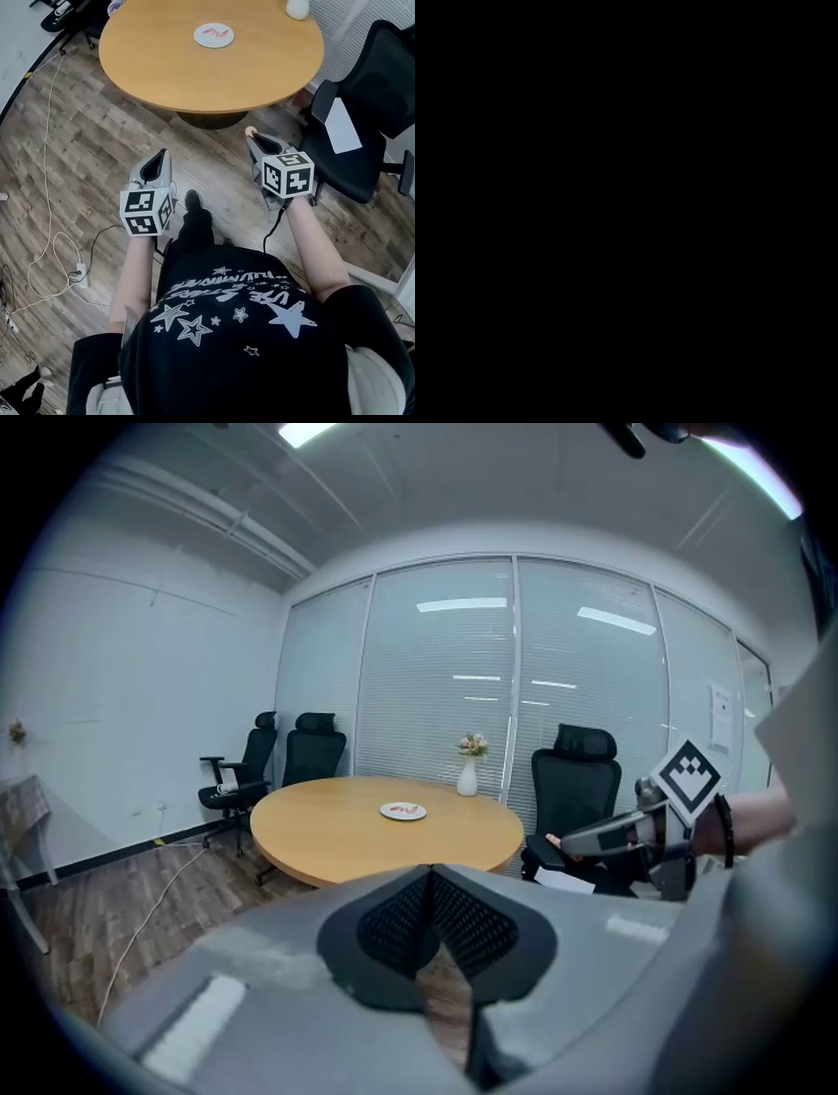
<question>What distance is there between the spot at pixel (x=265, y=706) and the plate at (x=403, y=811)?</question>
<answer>about 1.989 m</answer>
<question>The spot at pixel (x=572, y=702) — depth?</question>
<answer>about 0.946 m</answer>
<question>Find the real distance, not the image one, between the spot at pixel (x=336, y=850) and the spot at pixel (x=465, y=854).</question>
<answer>about 0.286 m</answer>
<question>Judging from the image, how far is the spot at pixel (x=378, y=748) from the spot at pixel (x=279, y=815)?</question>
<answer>about 0.898 m</answer>
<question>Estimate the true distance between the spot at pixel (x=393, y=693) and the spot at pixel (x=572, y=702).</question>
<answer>about 1.113 m</answer>
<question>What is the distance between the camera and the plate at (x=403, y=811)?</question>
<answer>about 0.650 m</answer>
